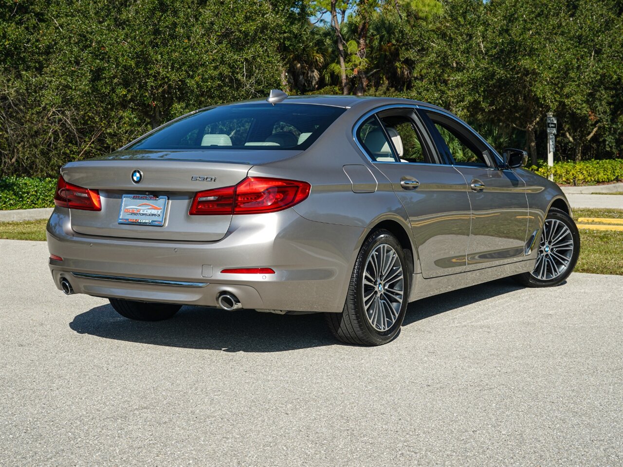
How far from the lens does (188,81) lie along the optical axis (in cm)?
1934

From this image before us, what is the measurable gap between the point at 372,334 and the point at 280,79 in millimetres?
19515

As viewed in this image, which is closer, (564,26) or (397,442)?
(397,442)

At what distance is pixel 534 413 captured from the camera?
3.97 meters

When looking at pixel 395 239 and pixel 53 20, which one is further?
pixel 53 20

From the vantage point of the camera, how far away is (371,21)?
145ft

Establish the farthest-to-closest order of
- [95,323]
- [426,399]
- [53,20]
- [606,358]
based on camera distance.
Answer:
1. [53,20]
2. [95,323]
3. [606,358]
4. [426,399]

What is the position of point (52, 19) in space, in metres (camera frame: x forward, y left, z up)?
(23.08, 7.46, 6.17)

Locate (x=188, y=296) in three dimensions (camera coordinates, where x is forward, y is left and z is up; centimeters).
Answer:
(476, 73, -37)

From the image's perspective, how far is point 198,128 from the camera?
5.70 m

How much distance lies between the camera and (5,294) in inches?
299

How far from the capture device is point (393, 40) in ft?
145

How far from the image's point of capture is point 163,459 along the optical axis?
3332mm

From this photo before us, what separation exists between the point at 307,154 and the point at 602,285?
422cm

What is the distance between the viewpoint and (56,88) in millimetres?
19969

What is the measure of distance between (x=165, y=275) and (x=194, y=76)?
15.8 meters

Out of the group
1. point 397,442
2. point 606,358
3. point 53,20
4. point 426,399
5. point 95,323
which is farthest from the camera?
point 53,20

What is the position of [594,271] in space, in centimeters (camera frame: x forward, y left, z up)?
(877, -309, -42)

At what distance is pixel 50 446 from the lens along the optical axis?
3.50m

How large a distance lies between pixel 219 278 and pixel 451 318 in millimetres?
2411

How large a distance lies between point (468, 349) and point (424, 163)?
1468 mm

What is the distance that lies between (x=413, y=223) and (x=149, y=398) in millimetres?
2299

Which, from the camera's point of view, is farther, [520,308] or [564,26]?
[564,26]
